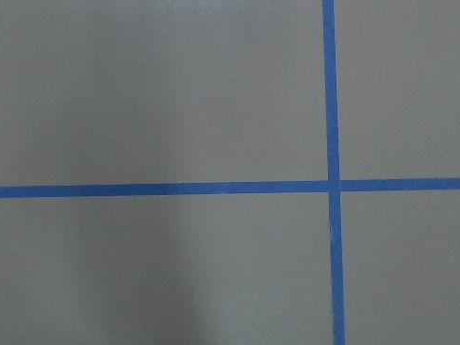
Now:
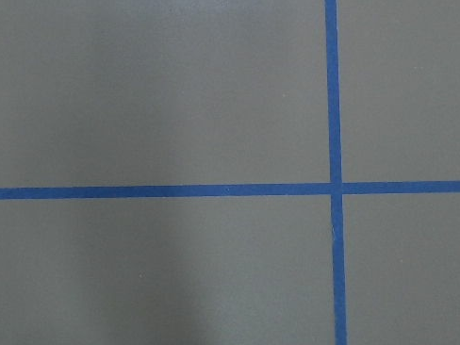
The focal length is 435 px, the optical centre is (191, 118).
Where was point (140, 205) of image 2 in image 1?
[138, 204]
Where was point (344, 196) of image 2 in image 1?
[342, 194]
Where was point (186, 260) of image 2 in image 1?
[184, 258]
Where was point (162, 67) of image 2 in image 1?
[159, 65]
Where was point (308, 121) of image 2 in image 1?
[306, 118]
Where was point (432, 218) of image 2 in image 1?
[430, 215]
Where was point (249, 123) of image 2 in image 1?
[246, 121]
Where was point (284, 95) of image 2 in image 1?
[281, 93]
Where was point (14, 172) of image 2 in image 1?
[11, 170]
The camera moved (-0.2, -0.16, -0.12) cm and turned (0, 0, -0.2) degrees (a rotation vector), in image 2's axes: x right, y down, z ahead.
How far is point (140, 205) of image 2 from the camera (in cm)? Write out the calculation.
Match in image 1: (138, 204)
Lens distortion: small
Corrected for the turn = (138, 204) rotated by (0, 0, 0.2) degrees = (138, 204)
Parallax in x = 138 - 140 = -2 px, too small to triangulate
Depth ≈ 38.3 cm
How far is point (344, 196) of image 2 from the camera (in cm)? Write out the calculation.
Match in image 1: (342, 194)
Lens distortion: small
Corrected for the turn = (342, 194) rotated by (0, 0, 0.2) degrees = (342, 195)
Parallax in x = 342 - 344 = -2 px, too small to triangulate
Depth ≈ 38.1 cm
